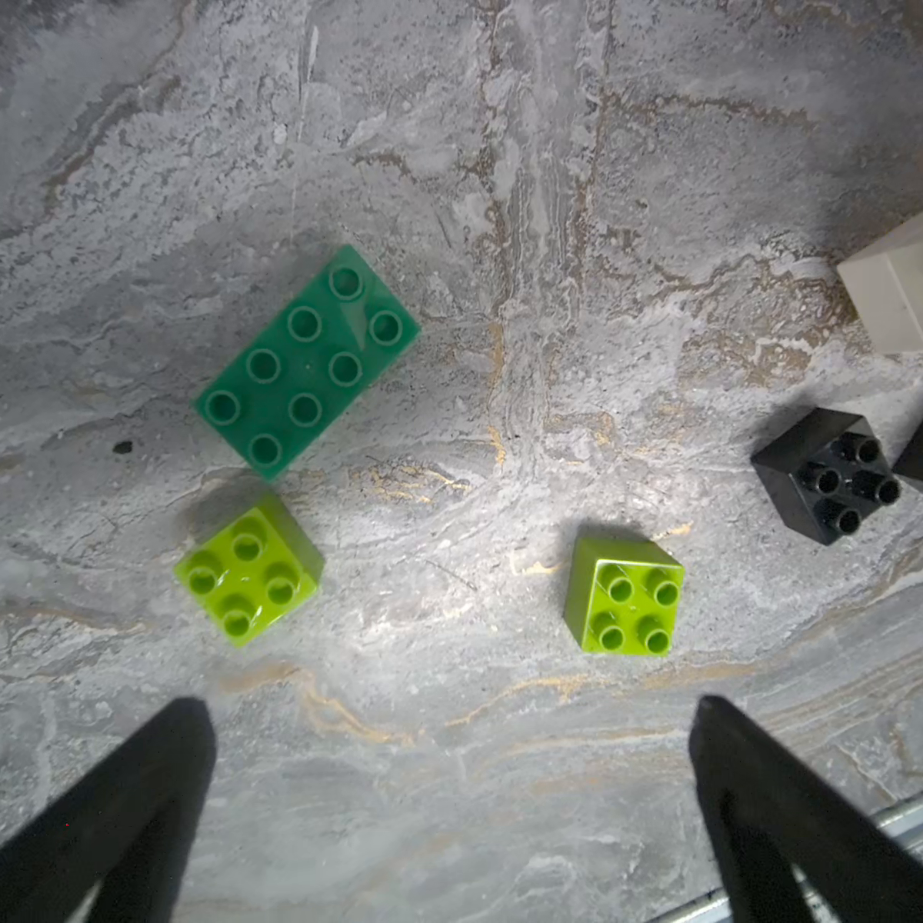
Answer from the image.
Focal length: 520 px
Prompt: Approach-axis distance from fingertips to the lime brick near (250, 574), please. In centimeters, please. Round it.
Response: 6 cm

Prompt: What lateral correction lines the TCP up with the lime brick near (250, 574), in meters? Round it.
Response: 0.06 m left

